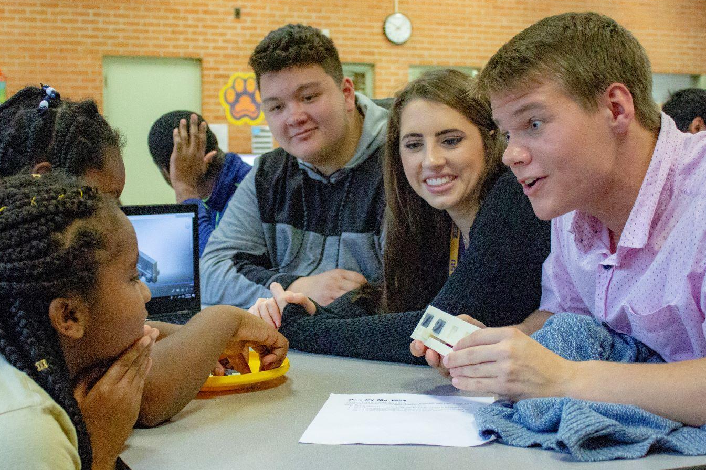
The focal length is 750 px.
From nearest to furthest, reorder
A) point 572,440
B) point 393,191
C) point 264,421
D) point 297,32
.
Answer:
point 572,440
point 264,421
point 393,191
point 297,32

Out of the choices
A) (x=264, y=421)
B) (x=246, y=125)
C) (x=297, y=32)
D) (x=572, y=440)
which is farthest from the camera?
(x=246, y=125)

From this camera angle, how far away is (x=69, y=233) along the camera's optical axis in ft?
3.32

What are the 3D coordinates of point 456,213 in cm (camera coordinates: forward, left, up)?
(201, -27, 6)

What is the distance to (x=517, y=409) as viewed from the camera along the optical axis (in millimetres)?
1168

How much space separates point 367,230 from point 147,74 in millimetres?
5415

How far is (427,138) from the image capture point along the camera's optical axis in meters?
1.95

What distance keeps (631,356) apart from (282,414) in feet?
2.02

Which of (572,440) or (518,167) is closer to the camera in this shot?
(572,440)

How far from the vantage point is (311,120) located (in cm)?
252

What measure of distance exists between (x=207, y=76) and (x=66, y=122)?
5.98m

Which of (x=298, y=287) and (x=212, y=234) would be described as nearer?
(x=298, y=287)

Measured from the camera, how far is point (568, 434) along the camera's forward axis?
3.43ft

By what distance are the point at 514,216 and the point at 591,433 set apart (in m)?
0.71

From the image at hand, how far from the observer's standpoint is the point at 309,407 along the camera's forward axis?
1.34m

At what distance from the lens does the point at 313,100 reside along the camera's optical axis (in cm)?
255

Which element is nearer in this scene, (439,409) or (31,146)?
(439,409)

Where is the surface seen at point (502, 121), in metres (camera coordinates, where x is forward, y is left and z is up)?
(1.38, -0.27, 0.21)

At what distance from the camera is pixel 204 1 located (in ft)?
24.0

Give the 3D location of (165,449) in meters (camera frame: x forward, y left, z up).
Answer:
(1.13, 0.28, -0.32)

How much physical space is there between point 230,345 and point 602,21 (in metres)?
0.92

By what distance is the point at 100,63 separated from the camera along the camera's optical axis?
23.0 feet

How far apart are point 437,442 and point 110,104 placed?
668 cm
